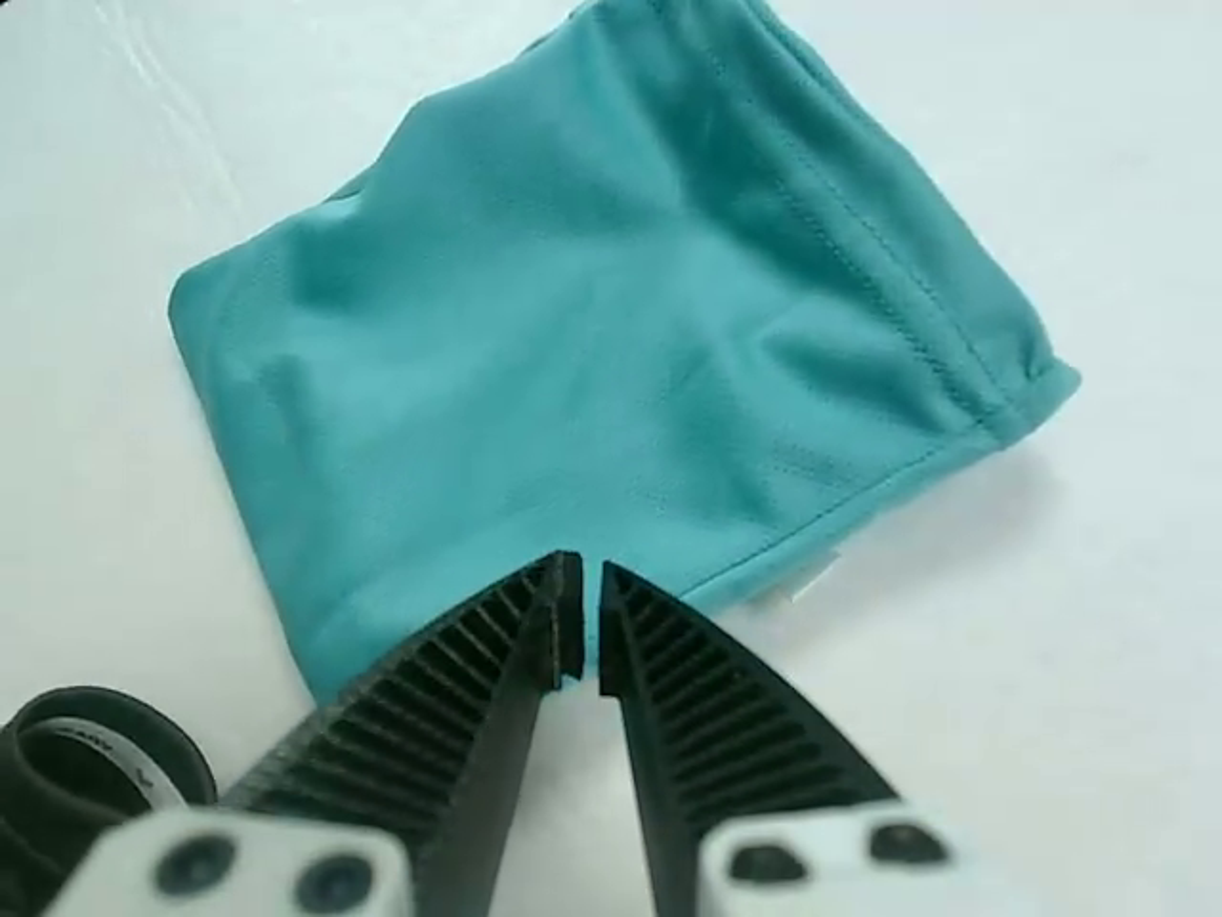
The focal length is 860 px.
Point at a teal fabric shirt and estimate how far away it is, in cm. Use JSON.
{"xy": [642, 310], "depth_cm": 18.4}
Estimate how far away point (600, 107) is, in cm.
19.6
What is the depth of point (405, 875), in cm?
7.1
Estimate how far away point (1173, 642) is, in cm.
15.7
